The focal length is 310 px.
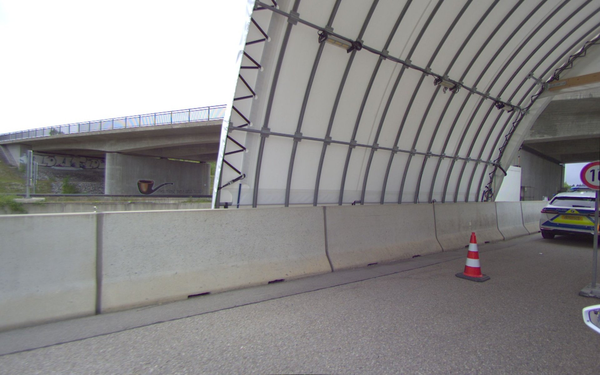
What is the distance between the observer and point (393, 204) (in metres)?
6.84

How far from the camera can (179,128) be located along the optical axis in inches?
1172

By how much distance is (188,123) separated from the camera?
28.2 m

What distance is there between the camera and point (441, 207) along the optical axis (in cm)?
791

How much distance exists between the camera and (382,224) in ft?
21.7

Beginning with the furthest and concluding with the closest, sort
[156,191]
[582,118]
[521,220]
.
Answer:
[156,191], [582,118], [521,220]

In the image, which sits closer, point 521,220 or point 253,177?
point 253,177

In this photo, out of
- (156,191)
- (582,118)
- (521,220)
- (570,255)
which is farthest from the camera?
(156,191)

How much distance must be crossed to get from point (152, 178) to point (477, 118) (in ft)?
131

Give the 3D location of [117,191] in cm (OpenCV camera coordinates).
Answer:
(-2279, 20, 3793)

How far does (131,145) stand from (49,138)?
15913 mm

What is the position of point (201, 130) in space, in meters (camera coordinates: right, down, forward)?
(-9.76, -5.48, 29.69)

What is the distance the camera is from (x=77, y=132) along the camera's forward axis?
38153 millimetres

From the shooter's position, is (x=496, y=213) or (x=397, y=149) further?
(x=496, y=213)

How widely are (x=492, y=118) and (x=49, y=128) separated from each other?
173 ft

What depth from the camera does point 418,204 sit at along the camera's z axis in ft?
24.2

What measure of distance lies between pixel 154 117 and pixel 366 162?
29592 mm

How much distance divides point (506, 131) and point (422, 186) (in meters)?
4.15

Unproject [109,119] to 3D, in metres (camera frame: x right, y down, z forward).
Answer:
(-22.05, -7.74, 35.19)

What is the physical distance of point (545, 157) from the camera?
22052 mm

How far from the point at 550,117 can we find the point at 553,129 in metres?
0.66

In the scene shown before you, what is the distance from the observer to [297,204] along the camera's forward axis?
21.0ft
